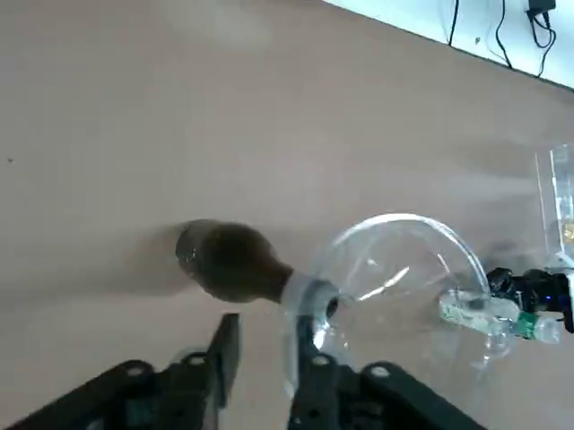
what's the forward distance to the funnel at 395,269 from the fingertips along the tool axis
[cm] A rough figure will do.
About 12 centimeters, forward only.
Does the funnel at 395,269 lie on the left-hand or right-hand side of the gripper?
That's right.
